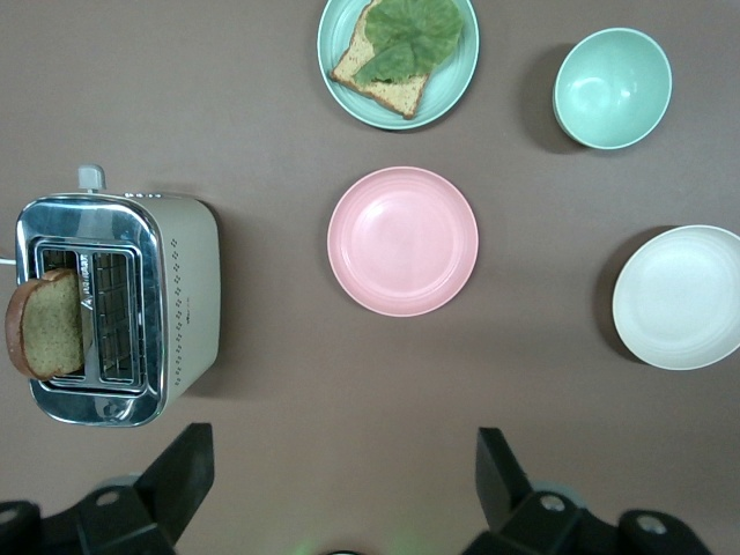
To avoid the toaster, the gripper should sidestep right.
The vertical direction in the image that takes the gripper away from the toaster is down.
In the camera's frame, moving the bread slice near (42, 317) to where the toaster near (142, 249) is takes 3.7 inches to the right, 2.6 inches up and 0.4 inches forward.
